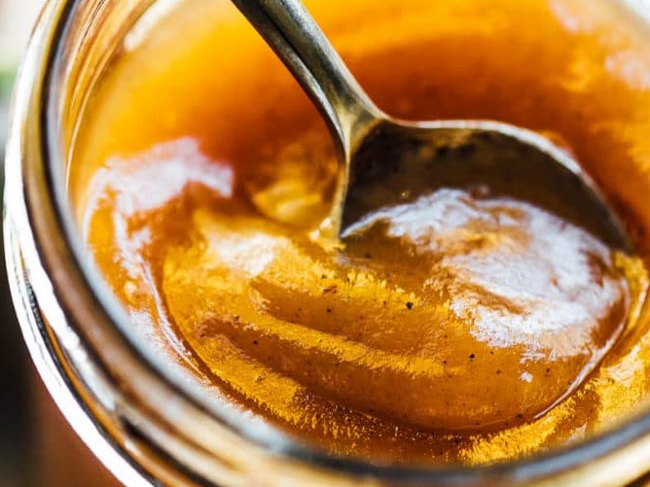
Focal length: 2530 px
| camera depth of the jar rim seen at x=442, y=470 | 24 cm |
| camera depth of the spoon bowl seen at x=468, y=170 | 28 cm |
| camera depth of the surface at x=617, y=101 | 29 cm |
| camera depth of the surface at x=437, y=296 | 27 cm |
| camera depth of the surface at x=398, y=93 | 29 cm |
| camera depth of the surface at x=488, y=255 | 27 cm |
